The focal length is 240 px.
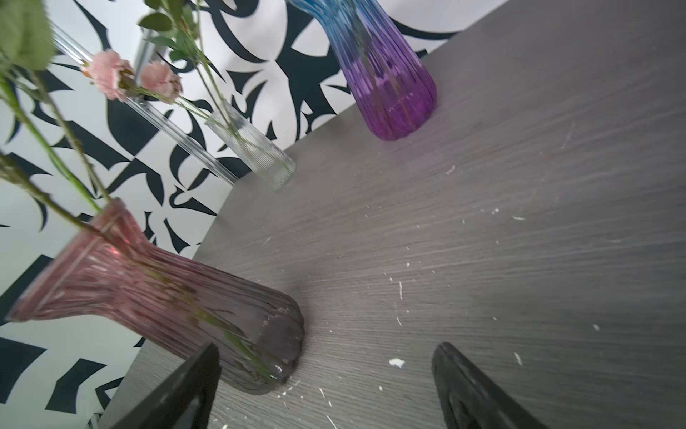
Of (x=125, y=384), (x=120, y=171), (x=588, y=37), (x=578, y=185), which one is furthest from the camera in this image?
(x=120, y=171)

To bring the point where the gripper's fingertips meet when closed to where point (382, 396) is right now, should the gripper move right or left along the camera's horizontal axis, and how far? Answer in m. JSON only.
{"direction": "right", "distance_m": 0.043}

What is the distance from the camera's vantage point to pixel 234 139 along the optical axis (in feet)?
1.74

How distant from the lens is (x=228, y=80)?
66.6cm

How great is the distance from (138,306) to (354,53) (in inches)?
13.09

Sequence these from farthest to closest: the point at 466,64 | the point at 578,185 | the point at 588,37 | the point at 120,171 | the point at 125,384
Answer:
the point at 120,171, the point at 125,384, the point at 466,64, the point at 588,37, the point at 578,185

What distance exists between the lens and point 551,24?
0.28 meters

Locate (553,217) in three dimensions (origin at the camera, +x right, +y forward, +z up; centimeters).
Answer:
(16.6, 17.6, 0.0)

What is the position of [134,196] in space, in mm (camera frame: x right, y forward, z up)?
(-600, 743, 64)

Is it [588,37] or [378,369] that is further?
[588,37]

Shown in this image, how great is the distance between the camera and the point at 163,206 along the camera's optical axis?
0.79 m

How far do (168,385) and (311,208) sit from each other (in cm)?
36.3

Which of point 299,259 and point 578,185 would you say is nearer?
point 578,185

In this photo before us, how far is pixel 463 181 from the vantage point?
24.4cm

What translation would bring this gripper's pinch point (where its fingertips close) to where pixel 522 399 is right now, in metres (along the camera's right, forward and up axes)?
(0.113, 0.043, -0.047)

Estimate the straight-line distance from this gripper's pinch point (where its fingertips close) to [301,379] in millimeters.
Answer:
186

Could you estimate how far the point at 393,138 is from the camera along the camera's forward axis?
0.37 metres

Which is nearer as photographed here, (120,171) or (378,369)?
(378,369)

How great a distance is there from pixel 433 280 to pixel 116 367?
2.793ft

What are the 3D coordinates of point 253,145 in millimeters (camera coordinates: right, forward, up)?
(-169, 537, 152)

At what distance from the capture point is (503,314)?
16.4cm

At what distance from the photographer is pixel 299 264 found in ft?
1.18

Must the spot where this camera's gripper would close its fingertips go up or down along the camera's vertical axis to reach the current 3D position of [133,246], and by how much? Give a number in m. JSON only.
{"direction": "up", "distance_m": 0.030}

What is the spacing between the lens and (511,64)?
29.0cm

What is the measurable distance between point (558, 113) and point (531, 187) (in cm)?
7.9

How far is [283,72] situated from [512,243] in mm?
611
